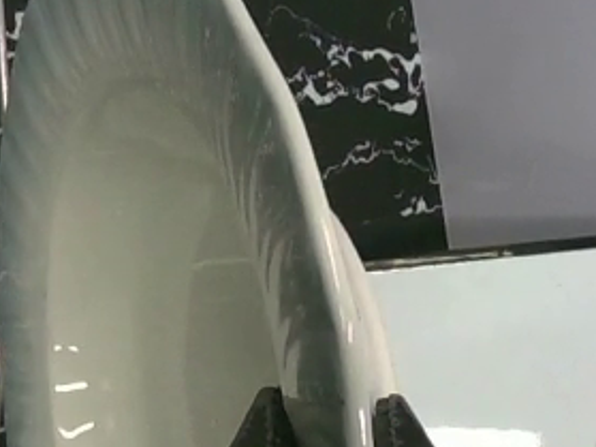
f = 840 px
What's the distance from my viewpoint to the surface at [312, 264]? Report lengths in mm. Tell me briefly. The camera is separated from the surface at [312, 264] by 119 mm.
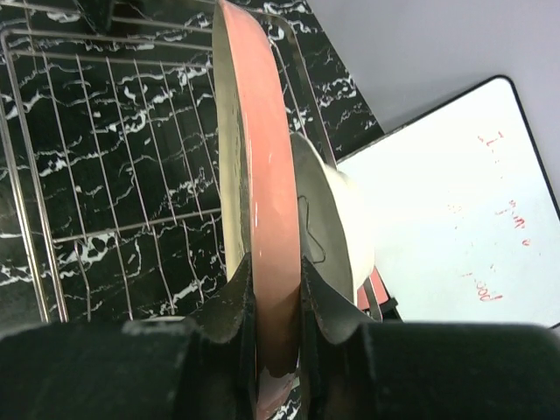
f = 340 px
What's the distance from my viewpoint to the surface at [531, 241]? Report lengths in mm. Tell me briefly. The camera is separated from the surface at [531, 241] by 529 mm.
